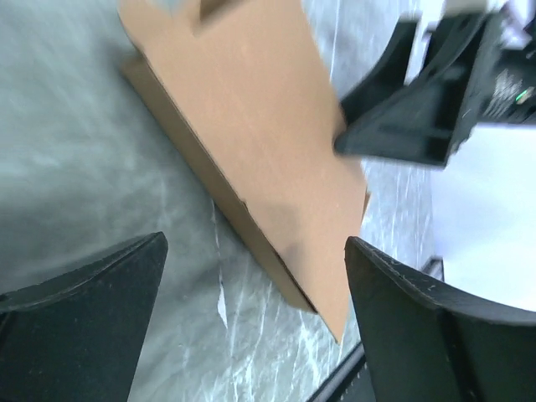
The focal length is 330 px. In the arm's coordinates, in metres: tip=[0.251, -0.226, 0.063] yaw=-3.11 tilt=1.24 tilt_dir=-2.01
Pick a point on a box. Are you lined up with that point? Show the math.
Box: at (231, 75)
Where the gripper would land, going straight down: (181, 241)
Gap right in the picture ≈ -0.015 m (measured parallel to the ground, though from here the point appears right of the landing spot)
Gap up in the picture ≈ 0.075 m
Picture right, in the arm's axes = (cos(yaw), sin(yaw)) = (cos(-3.11), sin(-3.11)) = (-1.000, -0.032)
Picture up, in the arm's axes = (-sin(yaw), cos(yaw)) = (0.032, -1.000)
Move = gap right × picture right + gap up × picture up = -0.015 × (-1.000, -0.032) + 0.075 × (0.032, -1.000) = (0.017, -0.075) m
New position = tip + move = (0.251, -0.226) + (0.017, -0.075) = (0.268, -0.301) m
Distance to move = √(0.017² + (-0.075)²) = 0.077 m
Lined up (within 0.02 m)? 0.077 ≥ 0.02, so no
